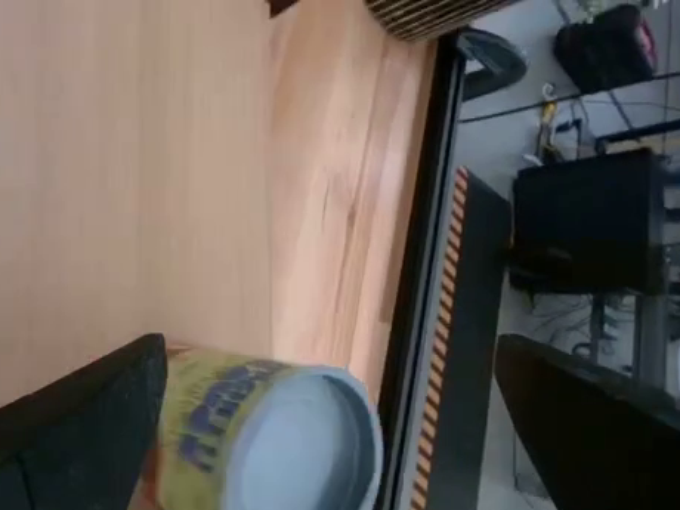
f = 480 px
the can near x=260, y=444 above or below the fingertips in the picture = below
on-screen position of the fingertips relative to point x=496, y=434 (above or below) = above
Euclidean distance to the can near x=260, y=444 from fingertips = 4.7 cm
